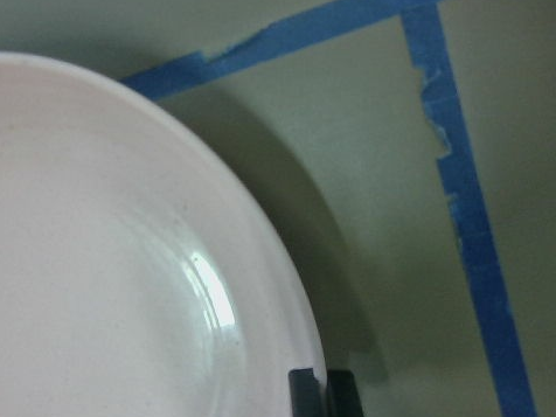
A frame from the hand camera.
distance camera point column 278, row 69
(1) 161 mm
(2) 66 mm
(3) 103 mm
(1) 161 mm
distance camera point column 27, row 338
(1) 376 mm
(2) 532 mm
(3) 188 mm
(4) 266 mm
(3) 188 mm
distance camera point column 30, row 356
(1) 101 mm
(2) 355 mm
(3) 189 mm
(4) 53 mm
(3) 189 mm
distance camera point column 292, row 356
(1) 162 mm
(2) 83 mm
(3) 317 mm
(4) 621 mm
(1) 162 mm
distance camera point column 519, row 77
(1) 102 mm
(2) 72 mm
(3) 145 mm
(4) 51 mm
(3) 145 mm
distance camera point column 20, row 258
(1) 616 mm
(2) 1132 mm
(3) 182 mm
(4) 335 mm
(3) 182 mm
